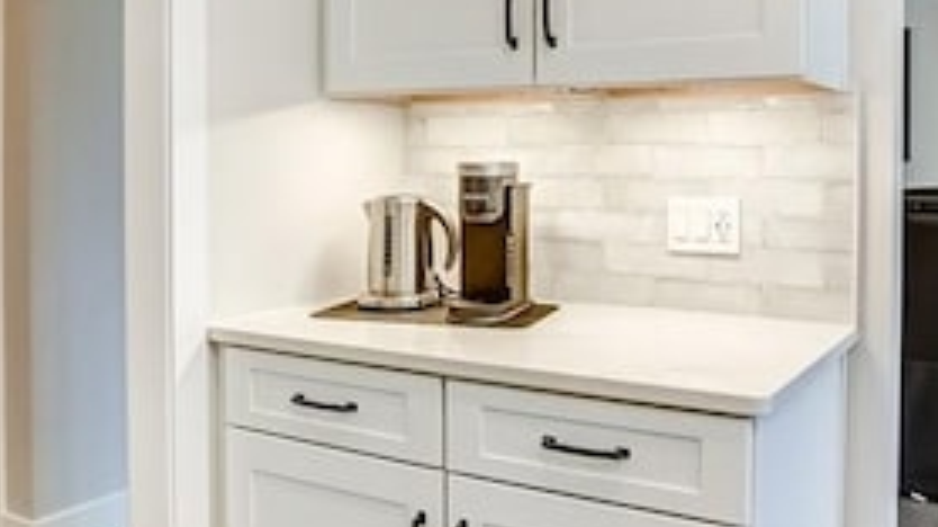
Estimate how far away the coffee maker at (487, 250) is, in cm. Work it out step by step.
Opposite edges: (492, 160), (492, 318)
Actual span: about 33.8 cm
Span in the image = 318 - 160 = 158 px
Focal length: about 1020 px
Depth = focal length * actual span / span in the image = 1020 * 33.8 / 158 = 218.2 cm
